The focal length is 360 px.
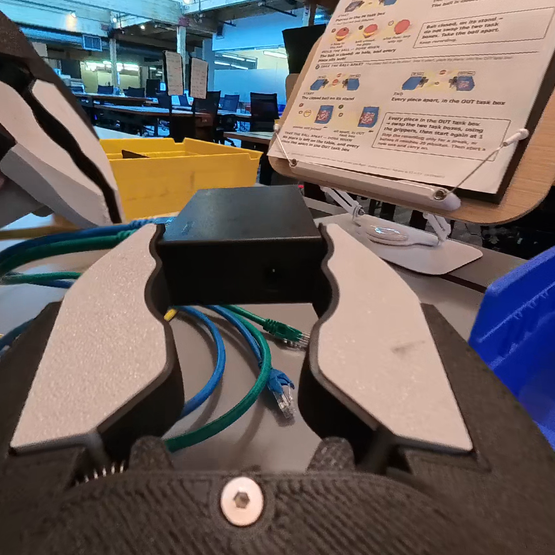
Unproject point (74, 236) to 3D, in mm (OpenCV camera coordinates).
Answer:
(-94, -20, 156)

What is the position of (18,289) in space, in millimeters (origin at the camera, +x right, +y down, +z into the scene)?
(-240, 9, 311)

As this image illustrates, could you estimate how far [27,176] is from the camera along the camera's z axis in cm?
14.4

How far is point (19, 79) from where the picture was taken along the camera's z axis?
0.550 ft

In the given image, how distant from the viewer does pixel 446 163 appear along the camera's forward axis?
1.272 ft

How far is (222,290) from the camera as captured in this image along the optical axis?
0.391 ft

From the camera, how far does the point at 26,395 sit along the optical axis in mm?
66

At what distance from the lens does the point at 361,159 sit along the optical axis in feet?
1.425

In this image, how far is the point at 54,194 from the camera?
15.0cm

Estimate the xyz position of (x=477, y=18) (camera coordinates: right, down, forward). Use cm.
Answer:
(22.0, -29.1, 40.2)

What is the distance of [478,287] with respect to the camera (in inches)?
17.16

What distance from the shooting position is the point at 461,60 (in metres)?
0.401
